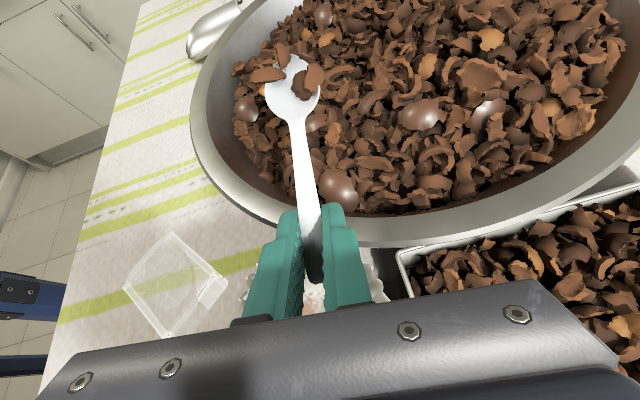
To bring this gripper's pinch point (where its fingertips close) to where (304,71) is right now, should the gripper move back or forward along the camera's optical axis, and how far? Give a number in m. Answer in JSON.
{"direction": "forward", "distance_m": 0.025}

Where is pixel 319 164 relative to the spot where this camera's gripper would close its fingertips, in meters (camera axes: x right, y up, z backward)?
(0.003, 0.044, -0.093)

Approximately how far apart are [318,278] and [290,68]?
0.140 m

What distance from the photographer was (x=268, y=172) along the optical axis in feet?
0.861

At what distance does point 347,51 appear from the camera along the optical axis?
0.300 metres

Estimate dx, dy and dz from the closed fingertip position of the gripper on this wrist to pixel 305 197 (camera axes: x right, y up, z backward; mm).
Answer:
(-4, 14, 9)

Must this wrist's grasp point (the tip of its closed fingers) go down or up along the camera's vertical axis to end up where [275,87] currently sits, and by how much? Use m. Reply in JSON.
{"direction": "up", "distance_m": 0.087}

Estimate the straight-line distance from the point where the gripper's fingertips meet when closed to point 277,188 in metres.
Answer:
0.117

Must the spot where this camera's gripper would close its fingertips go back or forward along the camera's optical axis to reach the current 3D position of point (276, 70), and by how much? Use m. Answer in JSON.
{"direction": "forward", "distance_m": 0.029}

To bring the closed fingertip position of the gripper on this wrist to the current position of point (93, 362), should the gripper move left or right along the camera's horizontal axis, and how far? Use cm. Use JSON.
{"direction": "left", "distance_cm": 4.9}

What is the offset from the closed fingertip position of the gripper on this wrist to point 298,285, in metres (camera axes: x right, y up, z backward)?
(-0.005, -0.021, 0.043)

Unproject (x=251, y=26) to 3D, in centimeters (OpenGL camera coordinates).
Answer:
(-8.7, 22.1, -35.3)

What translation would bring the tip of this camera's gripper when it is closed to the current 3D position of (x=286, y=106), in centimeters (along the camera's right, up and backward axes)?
(-1.8, 7.2, -2.6)

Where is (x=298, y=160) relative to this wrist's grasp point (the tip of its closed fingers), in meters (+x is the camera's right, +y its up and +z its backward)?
(-0.008, 0.034, 0.000)

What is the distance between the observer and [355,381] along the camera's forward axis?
0.159ft

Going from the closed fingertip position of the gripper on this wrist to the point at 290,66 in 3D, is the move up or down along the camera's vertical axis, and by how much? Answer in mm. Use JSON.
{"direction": "up", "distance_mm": 103}

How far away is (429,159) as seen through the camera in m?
0.213

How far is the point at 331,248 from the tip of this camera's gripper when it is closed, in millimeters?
46
